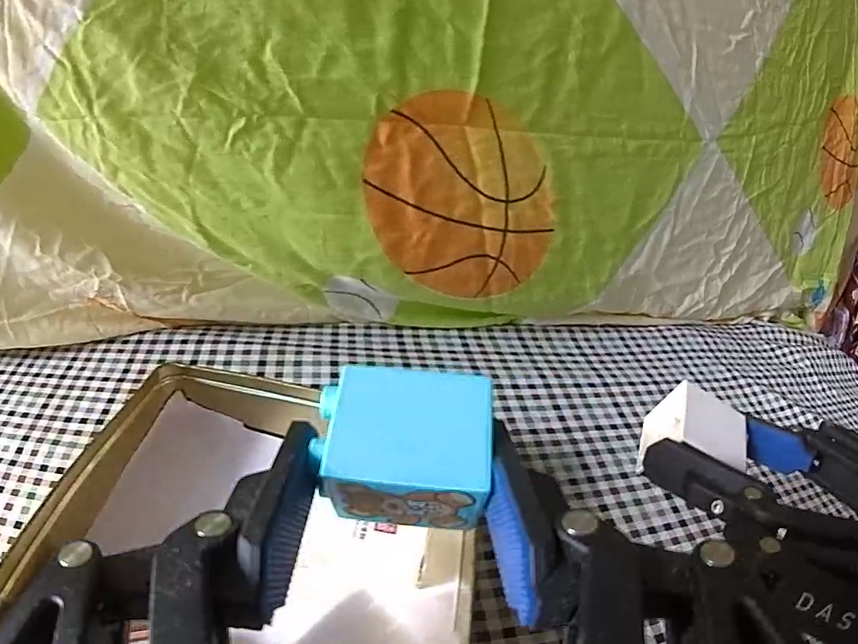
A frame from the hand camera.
Input: From the camera's point of view, which is nearer: the open gold tin or the basketball-print sheet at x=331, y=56?
[A] the open gold tin
[B] the basketball-print sheet
Output: [A] the open gold tin
Input: Estimate the light blue toy brick's real width, not how big it looks in the image.
[A] 1.6 in
[B] 3.1 in
Output: [A] 1.6 in
Input: Along the viewing direction, how far away is the light blue toy brick?
[A] 4.1 in
[B] 15.2 in
[C] 7.9 in
[D] 29.2 in
Output: [A] 4.1 in
